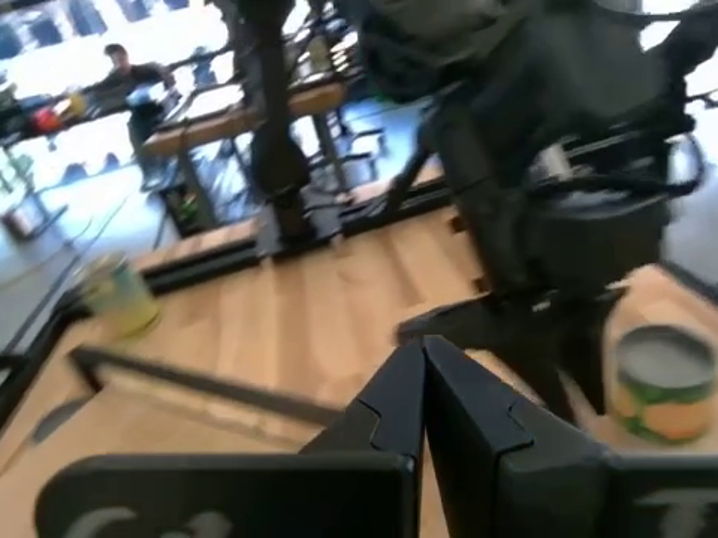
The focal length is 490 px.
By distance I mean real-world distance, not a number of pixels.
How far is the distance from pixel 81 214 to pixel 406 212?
3.99 m

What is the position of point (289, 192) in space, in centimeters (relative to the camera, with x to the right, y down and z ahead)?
(-9.7, -10.8, 68.6)

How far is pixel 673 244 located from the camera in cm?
188.0

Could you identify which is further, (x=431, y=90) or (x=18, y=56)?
(x=18, y=56)

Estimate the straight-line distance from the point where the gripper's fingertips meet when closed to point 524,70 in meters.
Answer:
0.17

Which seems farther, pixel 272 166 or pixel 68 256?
pixel 68 256

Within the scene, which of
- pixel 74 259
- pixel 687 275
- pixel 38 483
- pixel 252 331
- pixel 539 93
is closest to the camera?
pixel 539 93

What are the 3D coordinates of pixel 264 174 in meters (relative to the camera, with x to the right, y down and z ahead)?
(-0.126, -0.126, 0.651)

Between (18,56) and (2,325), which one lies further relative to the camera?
(18,56)

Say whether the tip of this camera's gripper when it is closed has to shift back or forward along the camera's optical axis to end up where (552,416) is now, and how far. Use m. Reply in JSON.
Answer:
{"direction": "back", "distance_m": 0.042}

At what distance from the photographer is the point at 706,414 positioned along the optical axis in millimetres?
312

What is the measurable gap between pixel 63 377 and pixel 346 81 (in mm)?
1574

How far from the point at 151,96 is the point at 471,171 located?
12.262 ft

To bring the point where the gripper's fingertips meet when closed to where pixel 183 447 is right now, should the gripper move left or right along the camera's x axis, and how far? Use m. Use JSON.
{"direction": "left", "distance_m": 0.100}

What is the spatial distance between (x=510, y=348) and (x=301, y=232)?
1.641 ft

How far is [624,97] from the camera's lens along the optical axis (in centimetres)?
21.2

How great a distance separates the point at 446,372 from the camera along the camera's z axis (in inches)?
3.33

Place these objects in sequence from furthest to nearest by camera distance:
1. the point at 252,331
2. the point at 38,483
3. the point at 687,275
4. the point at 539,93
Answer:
the point at 252,331 → the point at 687,275 → the point at 38,483 → the point at 539,93

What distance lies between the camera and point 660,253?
0.790 feet

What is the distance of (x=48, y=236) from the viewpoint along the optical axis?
384.2cm

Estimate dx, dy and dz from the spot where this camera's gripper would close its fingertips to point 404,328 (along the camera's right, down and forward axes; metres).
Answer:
(0.012, 0.012, 0.158)

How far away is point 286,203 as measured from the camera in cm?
69.6

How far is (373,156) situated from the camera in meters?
3.40

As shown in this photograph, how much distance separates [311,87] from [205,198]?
0.63 metres

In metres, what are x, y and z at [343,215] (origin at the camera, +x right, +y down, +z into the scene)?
(-0.023, -0.080, 0.738)

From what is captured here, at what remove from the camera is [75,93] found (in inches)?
135.63

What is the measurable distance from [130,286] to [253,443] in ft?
1.48
